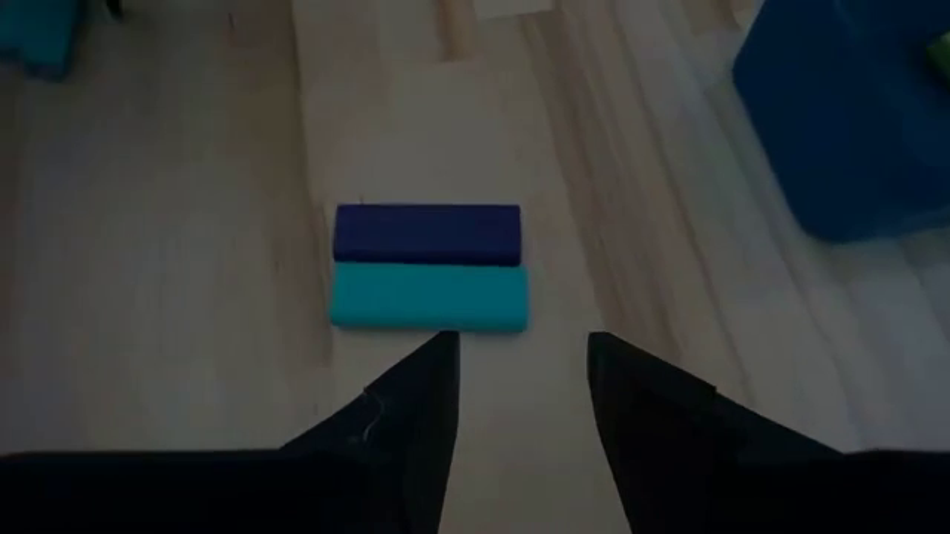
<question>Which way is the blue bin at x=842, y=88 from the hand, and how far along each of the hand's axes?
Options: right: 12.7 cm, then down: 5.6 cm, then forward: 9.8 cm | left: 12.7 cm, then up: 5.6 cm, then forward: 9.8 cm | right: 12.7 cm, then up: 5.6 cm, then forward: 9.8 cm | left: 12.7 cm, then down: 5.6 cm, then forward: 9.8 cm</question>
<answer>right: 12.7 cm, then up: 5.6 cm, then forward: 9.8 cm</answer>
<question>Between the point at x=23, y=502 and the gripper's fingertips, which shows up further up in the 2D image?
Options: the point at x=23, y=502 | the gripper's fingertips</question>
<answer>the gripper's fingertips</answer>
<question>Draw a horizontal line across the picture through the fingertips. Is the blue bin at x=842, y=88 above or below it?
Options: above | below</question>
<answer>above</answer>
